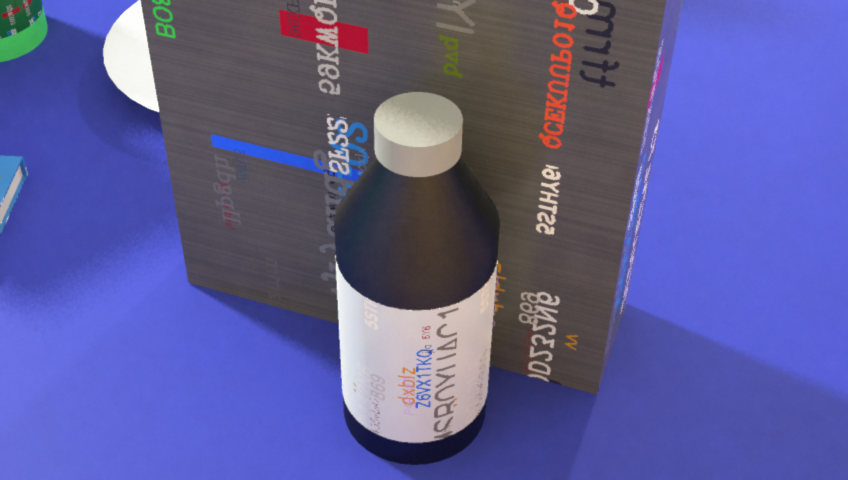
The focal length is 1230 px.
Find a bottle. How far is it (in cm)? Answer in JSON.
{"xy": [416, 287], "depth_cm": 42.6}
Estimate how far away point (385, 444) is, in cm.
49.3
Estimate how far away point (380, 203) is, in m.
0.422
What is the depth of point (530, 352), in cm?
52.1
